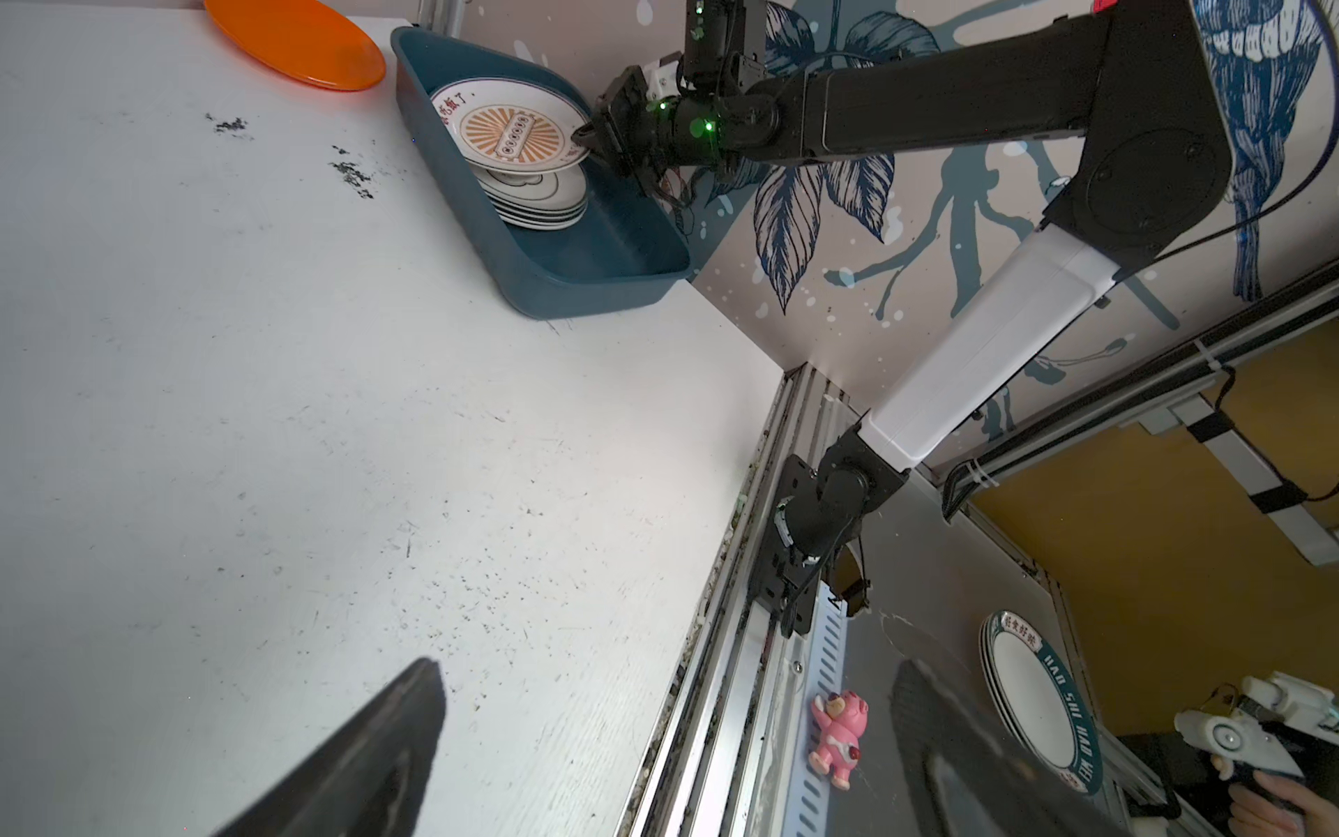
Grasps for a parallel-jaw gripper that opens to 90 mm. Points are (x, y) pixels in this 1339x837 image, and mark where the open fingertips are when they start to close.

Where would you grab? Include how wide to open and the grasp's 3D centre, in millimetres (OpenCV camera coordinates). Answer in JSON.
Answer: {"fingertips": [[832, 799], [836, 688]], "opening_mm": 80, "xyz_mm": [141, 260, 394]}

